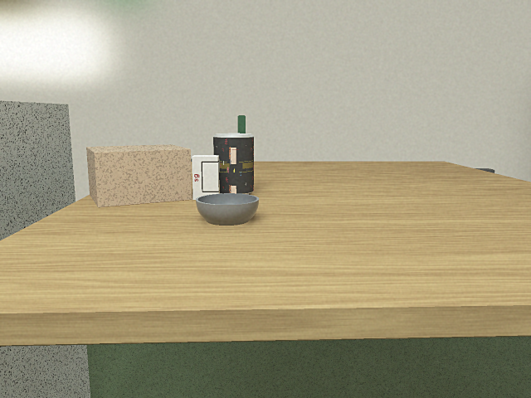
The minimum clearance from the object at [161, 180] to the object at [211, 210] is 13 cm.
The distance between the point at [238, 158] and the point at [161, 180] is 14 cm.
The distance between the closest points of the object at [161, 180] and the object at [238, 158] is 5 cm.
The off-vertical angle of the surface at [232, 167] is 0°.
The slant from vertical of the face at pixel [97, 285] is 90°.
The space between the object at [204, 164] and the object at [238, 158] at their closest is 2 cm.
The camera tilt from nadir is 79°.
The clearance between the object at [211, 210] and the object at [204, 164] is 11 cm.
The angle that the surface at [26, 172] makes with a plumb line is 0°.
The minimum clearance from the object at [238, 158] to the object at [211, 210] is 14 cm.
